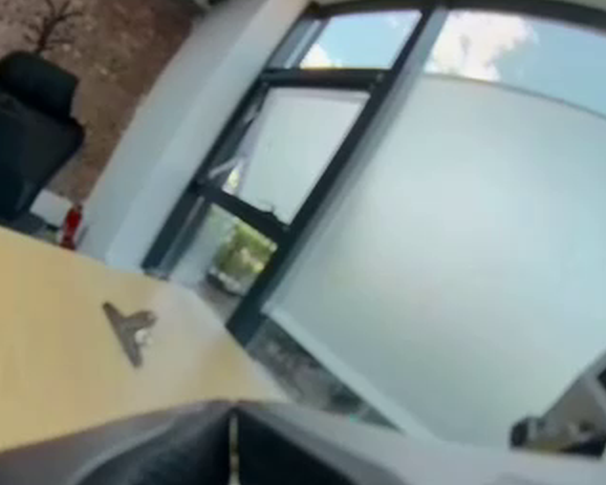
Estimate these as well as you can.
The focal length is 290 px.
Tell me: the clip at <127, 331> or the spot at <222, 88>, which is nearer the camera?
The closer one is the clip at <127, 331>.
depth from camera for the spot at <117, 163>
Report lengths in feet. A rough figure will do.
Looks like 7 feet.
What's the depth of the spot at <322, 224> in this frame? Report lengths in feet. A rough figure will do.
It's about 4 feet away.
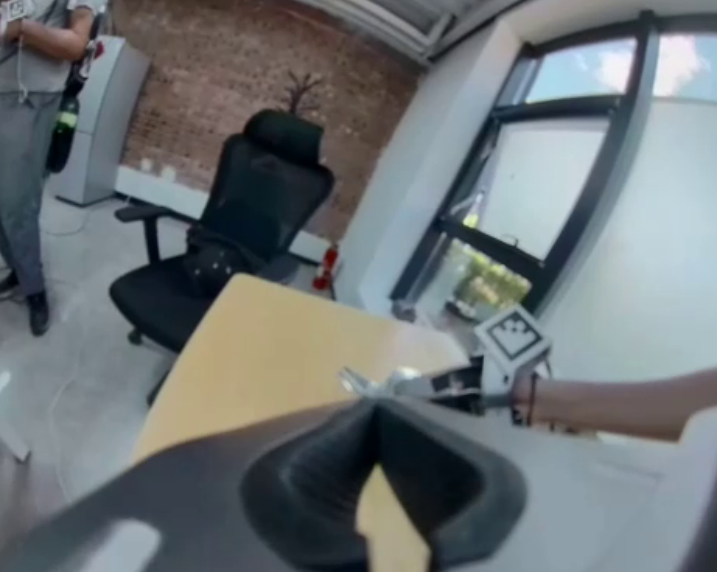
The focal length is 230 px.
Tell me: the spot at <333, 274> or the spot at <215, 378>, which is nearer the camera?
The closer one is the spot at <215, 378>.
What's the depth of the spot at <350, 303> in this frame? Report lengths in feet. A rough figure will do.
It's about 6 feet away.
